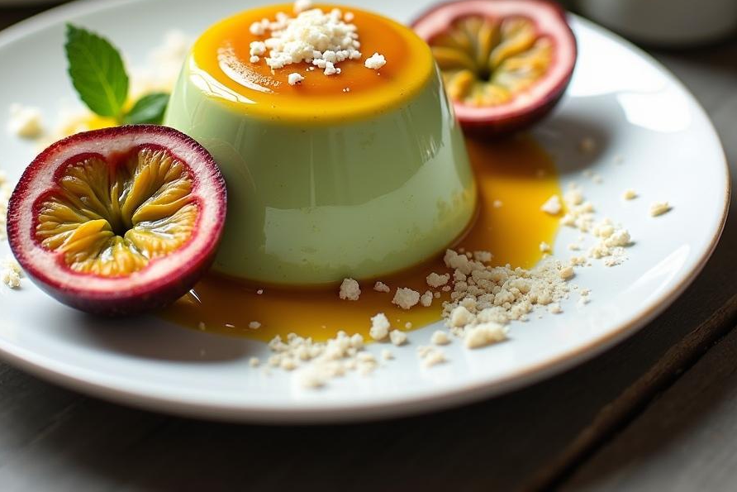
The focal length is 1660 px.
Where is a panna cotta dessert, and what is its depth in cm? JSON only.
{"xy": [324, 144], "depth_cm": 41.3}
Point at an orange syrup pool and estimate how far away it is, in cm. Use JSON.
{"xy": [326, 312], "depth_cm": 40.3}
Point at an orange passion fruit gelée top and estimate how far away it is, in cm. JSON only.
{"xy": [316, 85], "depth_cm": 42.2}
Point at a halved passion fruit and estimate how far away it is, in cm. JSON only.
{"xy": [118, 218], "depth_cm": 40.8}
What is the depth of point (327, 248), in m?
0.414
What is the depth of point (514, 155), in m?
0.469
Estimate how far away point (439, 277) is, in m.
0.413
